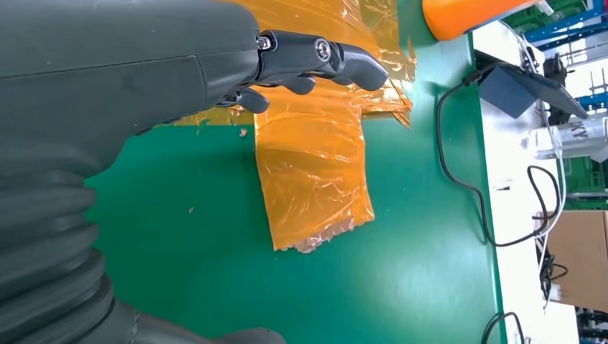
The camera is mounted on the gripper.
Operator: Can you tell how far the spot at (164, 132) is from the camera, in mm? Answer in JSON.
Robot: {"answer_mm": 188}
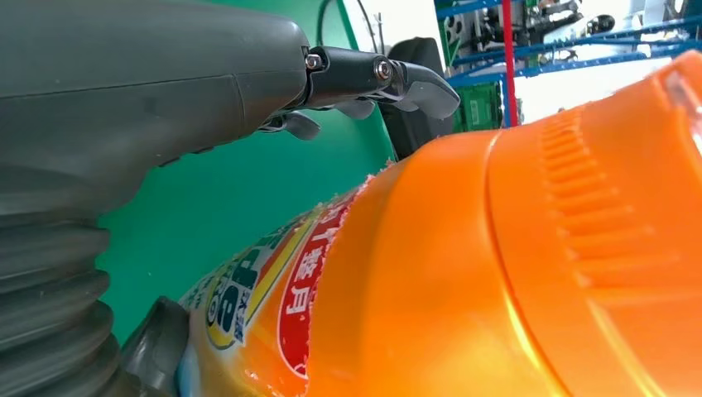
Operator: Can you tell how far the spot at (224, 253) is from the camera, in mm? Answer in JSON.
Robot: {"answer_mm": 395}
